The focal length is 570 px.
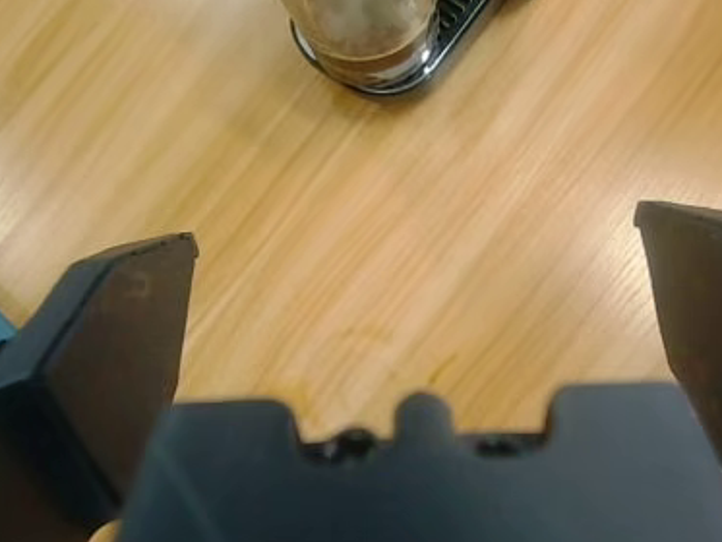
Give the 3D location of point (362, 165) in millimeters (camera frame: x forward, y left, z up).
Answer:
(304, -1, 55)

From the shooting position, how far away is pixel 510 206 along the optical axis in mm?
286

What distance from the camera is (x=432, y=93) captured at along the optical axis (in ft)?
0.999

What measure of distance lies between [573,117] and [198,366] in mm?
231

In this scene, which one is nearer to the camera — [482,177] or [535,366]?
[535,366]

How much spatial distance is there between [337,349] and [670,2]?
250 millimetres

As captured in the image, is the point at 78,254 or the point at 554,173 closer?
the point at 554,173

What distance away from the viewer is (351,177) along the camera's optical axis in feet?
0.996

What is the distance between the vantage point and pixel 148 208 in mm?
320

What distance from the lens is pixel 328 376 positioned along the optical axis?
0.287 meters

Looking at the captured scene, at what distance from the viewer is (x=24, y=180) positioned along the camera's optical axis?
0.336 metres

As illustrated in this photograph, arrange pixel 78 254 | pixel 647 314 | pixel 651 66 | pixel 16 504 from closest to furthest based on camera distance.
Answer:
pixel 16 504
pixel 647 314
pixel 651 66
pixel 78 254

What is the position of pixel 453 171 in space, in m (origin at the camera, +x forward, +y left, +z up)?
(0.295, -0.048, 0.052)

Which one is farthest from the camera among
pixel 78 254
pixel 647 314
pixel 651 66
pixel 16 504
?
pixel 78 254

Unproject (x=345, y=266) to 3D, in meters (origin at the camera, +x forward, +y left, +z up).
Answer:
(0.296, 0.008, 0.002)

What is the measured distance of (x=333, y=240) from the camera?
0.299m

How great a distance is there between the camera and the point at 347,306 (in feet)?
0.957

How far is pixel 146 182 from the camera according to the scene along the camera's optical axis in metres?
0.323

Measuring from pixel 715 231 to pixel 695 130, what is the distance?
225 mm

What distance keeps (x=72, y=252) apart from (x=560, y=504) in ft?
1.071

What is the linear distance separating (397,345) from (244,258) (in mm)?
93

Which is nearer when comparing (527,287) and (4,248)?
(527,287)

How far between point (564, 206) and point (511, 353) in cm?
7.8
